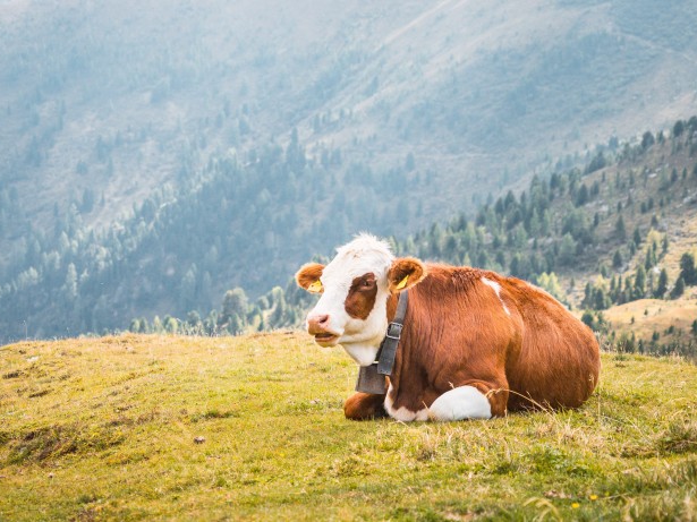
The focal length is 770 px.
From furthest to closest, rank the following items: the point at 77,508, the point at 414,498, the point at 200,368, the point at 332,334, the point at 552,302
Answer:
the point at 200,368
the point at 552,302
the point at 332,334
the point at 77,508
the point at 414,498

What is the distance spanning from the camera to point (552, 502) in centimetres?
702

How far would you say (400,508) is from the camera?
23.9ft

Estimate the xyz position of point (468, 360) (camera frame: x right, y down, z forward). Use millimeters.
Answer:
(1816, 1513, 11663)

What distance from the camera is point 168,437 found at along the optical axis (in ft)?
41.9

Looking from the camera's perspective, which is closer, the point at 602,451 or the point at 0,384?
the point at 602,451

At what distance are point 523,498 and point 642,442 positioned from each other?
9.18 ft

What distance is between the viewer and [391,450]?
32.6ft

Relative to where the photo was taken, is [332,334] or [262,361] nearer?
[332,334]

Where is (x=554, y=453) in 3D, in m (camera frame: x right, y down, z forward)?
(2.27, 2.12, 8.52)

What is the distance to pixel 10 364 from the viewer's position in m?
24.8

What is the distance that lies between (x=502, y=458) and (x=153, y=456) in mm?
5528

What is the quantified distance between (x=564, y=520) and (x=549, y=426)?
3777 millimetres

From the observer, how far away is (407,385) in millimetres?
11996

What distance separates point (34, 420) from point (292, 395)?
558 centimetres

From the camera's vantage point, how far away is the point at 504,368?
12133 millimetres

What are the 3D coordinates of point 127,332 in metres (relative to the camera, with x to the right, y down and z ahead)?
(-9.09, 2.94, 31.15)

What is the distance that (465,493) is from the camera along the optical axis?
24.8 ft

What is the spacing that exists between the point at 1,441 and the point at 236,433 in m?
5.67

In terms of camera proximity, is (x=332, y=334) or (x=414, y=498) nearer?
(x=414, y=498)

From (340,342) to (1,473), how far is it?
635 centimetres

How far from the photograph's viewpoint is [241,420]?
44.9 feet

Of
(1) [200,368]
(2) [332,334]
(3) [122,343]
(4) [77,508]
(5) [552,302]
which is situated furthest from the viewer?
(3) [122,343]
